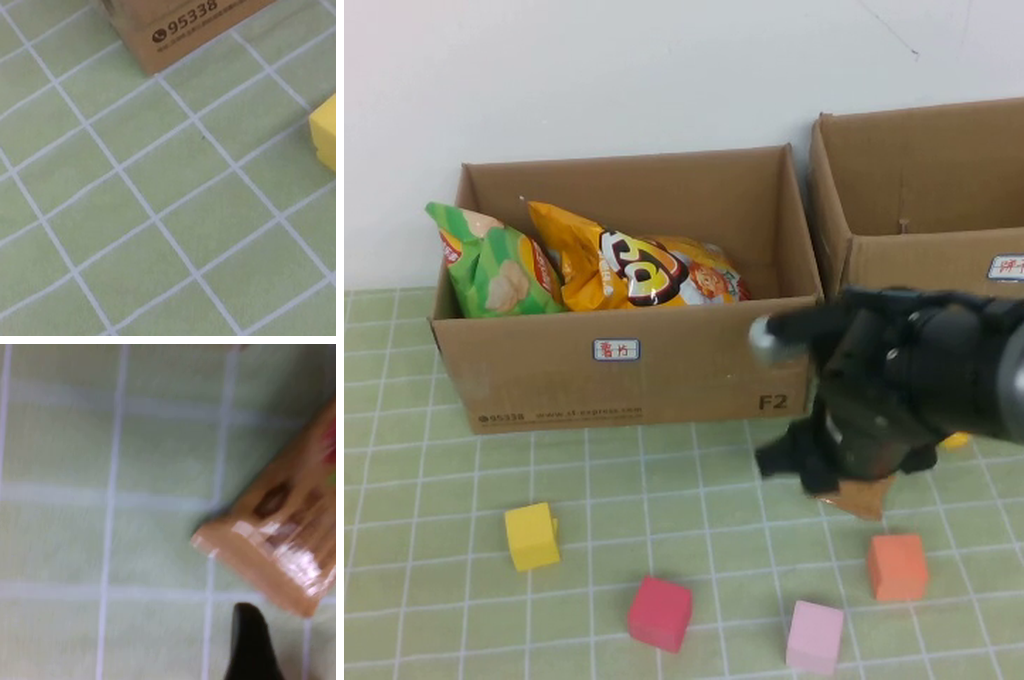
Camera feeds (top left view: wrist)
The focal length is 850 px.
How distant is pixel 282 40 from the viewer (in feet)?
1.559

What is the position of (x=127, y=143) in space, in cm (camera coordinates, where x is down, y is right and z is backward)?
(-1.3, -2.2, -46.2)

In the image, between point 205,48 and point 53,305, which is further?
point 205,48

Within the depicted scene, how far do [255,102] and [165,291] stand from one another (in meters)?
0.118

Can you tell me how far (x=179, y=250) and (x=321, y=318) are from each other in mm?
78

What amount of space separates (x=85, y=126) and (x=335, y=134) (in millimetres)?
151

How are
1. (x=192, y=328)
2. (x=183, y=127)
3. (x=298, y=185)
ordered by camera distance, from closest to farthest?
1. (x=192, y=328)
2. (x=298, y=185)
3. (x=183, y=127)

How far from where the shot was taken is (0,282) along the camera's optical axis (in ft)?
1.406

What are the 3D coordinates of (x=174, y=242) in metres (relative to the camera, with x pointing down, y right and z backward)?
(0.037, 0.003, -0.418)

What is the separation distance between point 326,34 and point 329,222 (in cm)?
11.9

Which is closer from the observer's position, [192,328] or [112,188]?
[192,328]

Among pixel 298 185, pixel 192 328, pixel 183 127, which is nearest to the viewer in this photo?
pixel 192 328

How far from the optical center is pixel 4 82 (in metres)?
0.513

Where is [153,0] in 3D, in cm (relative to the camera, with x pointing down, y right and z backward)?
(-8.5, -0.8, -44.0)

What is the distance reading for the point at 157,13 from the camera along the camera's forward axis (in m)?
0.449

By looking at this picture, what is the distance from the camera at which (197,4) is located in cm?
45.9

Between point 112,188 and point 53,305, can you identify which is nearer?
point 53,305

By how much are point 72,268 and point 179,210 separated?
0.201 ft

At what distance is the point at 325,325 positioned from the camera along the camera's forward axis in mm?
374

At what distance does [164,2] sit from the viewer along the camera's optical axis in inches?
17.52

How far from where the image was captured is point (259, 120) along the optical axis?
44.9 centimetres

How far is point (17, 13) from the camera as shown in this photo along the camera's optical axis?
0.546 meters

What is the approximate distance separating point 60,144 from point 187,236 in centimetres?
10.0
